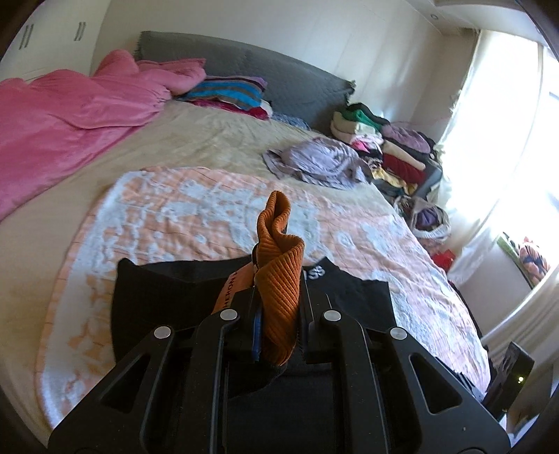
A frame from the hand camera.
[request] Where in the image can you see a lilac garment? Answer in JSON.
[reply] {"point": [314, 161]}
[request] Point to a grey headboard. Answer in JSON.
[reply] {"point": [244, 66]}
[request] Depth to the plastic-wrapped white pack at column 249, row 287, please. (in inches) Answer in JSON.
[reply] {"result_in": null}
